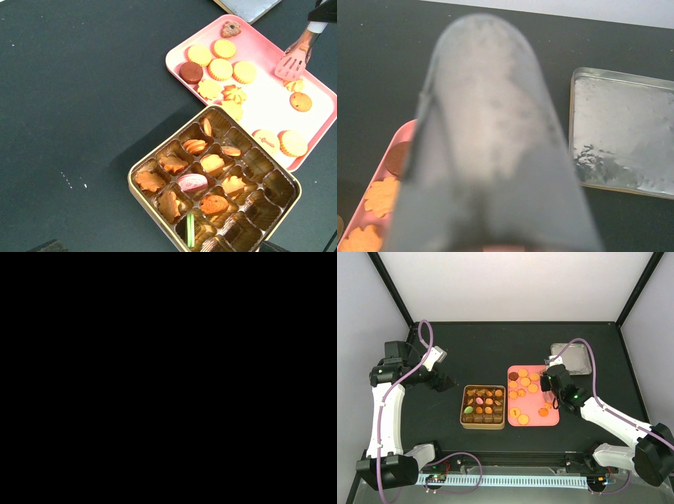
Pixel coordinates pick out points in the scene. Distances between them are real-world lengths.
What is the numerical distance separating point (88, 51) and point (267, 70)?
1.152 ft

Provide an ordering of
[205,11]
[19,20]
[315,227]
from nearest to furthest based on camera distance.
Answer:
[315,227]
[19,20]
[205,11]

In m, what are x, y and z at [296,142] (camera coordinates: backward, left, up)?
(-0.398, -0.220, -0.029)

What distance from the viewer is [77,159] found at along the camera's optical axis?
0.344 metres

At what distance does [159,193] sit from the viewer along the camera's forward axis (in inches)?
11.76

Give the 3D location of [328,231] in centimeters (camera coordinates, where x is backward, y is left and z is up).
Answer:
(-35.7, -24.6, -16.4)

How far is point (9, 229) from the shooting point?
0.967 ft

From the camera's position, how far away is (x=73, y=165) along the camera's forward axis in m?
0.339

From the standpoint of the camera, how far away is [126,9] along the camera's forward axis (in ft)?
1.574

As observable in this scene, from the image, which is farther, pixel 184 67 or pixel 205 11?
pixel 205 11

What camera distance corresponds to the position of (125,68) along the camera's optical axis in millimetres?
422

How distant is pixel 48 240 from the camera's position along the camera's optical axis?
0.975 ft

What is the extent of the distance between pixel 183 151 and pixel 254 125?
0.158 metres

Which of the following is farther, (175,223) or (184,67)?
(184,67)

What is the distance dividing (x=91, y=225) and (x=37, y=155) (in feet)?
0.435

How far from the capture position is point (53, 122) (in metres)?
0.362

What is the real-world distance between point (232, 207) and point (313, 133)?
23.1 centimetres

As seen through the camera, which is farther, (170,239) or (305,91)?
(305,91)

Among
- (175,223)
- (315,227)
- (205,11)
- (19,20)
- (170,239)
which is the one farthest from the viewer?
(205,11)

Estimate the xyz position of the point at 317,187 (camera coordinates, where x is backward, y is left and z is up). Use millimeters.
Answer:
(-383, -246, -102)

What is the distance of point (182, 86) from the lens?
16.66 inches

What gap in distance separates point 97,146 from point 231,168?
8.07 inches

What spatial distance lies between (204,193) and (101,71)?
0.275 metres
